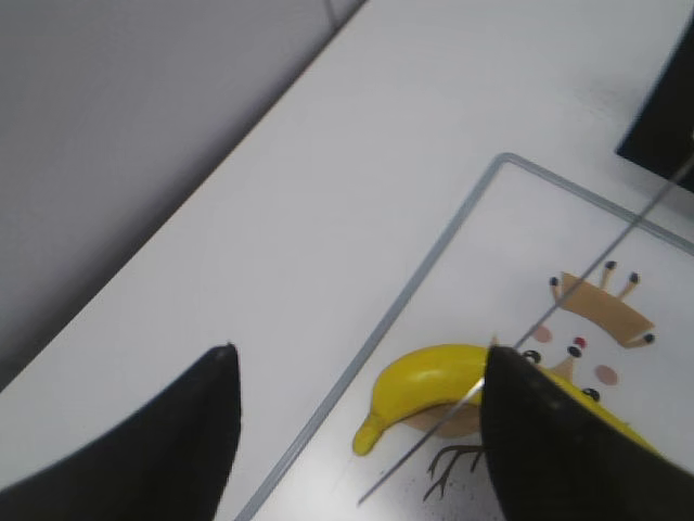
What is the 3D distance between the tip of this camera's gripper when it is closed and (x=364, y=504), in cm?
23.2

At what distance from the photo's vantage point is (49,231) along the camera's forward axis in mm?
373

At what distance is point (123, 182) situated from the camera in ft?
1.314

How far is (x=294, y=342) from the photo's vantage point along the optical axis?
365 mm

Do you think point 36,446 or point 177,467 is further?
point 36,446

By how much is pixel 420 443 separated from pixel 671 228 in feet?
0.716

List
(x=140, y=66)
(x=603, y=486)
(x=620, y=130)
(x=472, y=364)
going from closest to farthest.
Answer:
(x=603, y=486), (x=472, y=364), (x=140, y=66), (x=620, y=130)

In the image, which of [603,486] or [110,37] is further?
[110,37]

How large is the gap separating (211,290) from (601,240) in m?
0.273

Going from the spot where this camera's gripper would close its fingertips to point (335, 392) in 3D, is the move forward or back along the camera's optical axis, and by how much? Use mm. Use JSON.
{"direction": "forward", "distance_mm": 224}

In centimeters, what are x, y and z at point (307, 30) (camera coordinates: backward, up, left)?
(-47.7, 19.1, 3.8)

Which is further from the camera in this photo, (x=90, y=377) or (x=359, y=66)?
(x=359, y=66)

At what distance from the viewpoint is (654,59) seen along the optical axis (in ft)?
1.327

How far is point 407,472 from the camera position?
321 mm

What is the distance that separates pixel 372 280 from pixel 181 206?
0.539 ft

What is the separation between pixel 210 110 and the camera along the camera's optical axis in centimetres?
43.3

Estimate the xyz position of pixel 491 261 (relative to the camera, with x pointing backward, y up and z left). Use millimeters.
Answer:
(-365, -11, -97)

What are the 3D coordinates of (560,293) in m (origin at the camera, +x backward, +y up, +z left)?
(-0.351, -0.032, -0.138)

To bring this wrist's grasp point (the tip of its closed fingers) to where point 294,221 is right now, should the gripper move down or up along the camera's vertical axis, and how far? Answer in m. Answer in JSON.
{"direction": "up", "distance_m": 0.050}

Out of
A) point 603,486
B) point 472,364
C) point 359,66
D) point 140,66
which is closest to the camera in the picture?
point 603,486

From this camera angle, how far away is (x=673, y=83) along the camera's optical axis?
31.5cm

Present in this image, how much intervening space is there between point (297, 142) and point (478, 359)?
0.221 m

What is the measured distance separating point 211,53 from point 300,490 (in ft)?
1.031

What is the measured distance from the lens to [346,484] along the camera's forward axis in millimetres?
323

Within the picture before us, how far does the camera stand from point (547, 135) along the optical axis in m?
0.395

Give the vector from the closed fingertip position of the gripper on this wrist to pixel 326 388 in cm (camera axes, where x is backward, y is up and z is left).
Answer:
(-22.8, -6.1, 1.7)

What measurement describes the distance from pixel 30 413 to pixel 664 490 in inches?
16.18
